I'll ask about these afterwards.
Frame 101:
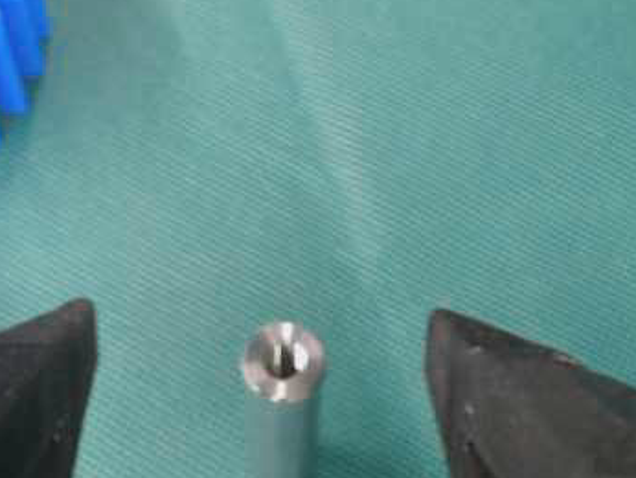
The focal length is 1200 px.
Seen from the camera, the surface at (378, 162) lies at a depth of 23.9 centimetres.
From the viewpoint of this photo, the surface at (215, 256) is 22.7 centimetres away.
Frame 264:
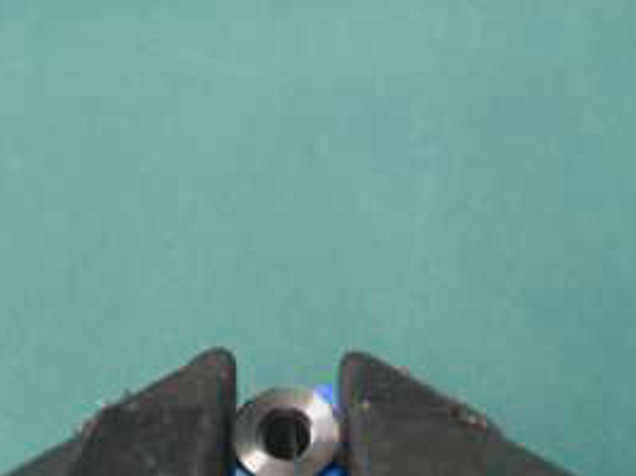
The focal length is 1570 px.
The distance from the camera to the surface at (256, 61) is 31.9 centimetres.
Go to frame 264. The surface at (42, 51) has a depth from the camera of 31.9 centimetres.
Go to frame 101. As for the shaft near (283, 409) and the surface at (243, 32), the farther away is the surface at (243, 32).
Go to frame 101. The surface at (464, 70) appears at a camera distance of 25.1 centimetres.
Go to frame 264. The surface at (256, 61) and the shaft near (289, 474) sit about 18.5 centimetres from each other.
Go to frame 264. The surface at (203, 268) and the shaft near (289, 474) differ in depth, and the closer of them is the shaft near (289, 474).
